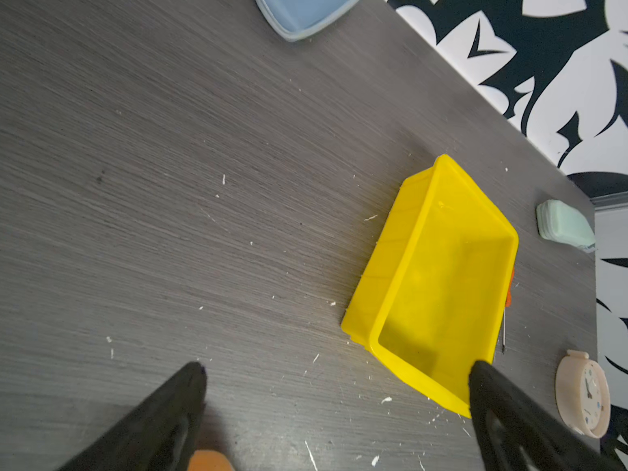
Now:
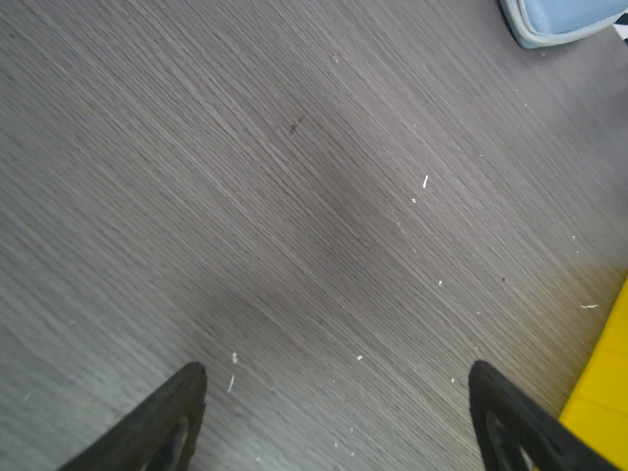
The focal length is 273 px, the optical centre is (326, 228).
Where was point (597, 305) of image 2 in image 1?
[376, 215]
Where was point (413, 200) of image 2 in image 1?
[217, 196]
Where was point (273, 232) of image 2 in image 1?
[109, 257]
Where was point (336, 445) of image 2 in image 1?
[198, 360]
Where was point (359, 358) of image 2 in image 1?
[201, 308]
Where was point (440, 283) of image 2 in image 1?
[251, 243]
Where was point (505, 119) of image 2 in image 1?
[283, 107]
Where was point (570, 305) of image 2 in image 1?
[355, 222]
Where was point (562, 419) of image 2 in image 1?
[355, 293]
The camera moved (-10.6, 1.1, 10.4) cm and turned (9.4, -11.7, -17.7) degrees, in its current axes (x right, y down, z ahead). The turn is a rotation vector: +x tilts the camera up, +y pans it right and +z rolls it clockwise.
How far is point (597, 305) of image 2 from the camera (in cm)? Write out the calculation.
In image 1: (376, 215)
Lens distortion: small
Corrected for the turn = (376, 215) rotated by (-9.4, 11.7, 17.7) degrees = (431, 286)
Parallax in x = 431 − 597 = -166 px
Pixels from centre = 431 − 326 = 105 px
Depth = (focal length × move right − pixels from centre × move ahead) ÷ parallax = (273 × (-10.6) − 105 × 10.4) ÷ (-166) = (-2893.8 − 1092) ÷ (-166) = -3985.8 ÷ (-166) = 24.0 cm
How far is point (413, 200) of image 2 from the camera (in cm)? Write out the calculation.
In image 1: (217, 196)
Lens distortion: small
Corrected for the turn = (217, 196) rotated by (-9.4, 11.7, 17.7) degrees = (285, 220)
Parallax in x = 285 − 413 = -128 px
Pixels from centre = 285 − 326 = -41 px
Depth = (focal length × move right − pixels from centre × move ahead) ÷ parallax = (273 × (-10.6) − (-41) × 10.4) ÷ (-128) = (-2893.8 − (-426.4)) ÷ (-128) = -2467.4 ÷ (-128) = 19.3 cm
